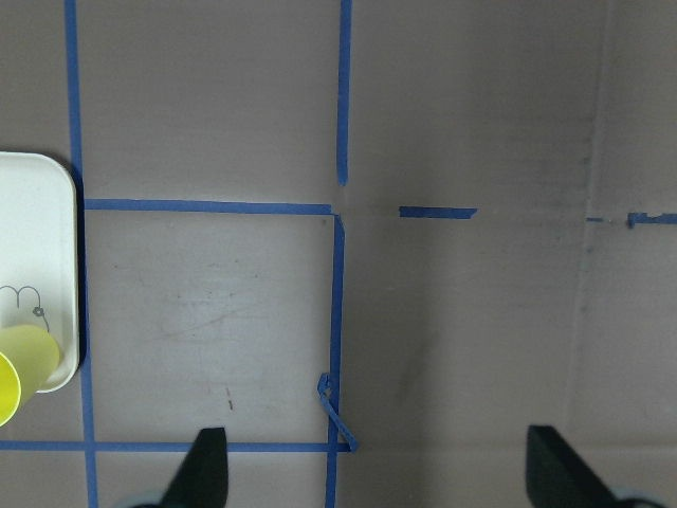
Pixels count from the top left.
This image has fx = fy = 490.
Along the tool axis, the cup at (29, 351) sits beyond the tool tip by 25 centimetres.
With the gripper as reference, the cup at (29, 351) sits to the left.
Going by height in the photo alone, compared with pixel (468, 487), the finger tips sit higher.
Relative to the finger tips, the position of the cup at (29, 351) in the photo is higher.
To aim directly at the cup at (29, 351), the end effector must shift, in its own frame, down.
